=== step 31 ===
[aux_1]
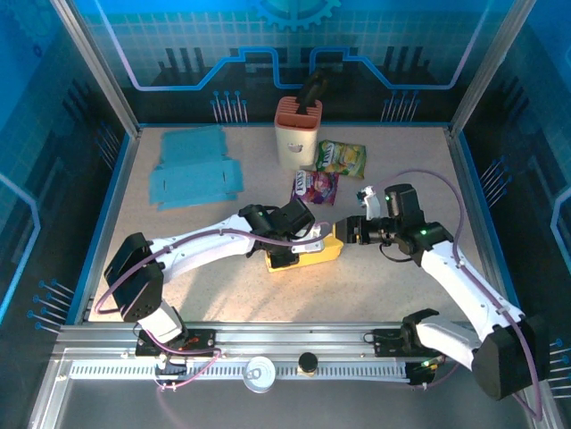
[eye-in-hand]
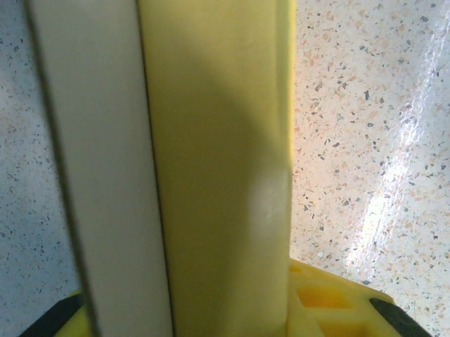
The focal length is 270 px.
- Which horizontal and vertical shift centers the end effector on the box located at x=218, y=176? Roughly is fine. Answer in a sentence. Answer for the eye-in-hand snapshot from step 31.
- Getting the TCP in line with the box located at x=218, y=176 takes 2 millimetres left and 47 millimetres up.
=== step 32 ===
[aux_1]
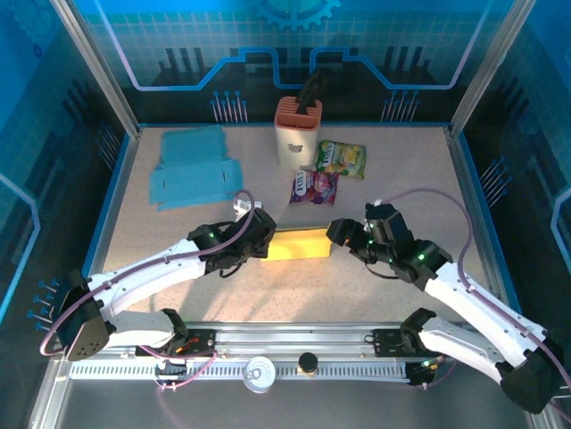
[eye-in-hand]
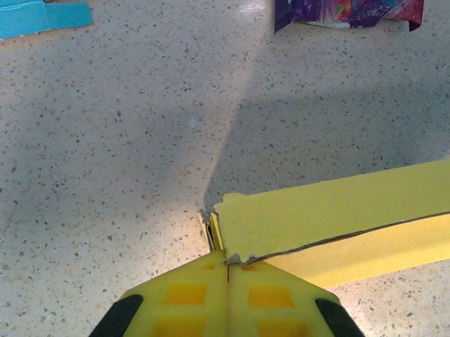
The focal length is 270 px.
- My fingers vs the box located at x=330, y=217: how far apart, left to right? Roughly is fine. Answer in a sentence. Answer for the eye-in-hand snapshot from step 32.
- The horizontal offset in the image from the tool tip to the box located at x=330, y=217 is 34 millimetres right.
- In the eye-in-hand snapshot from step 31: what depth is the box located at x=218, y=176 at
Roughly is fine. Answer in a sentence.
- The box located at x=218, y=176 has a depth from the camera of 53 millimetres.
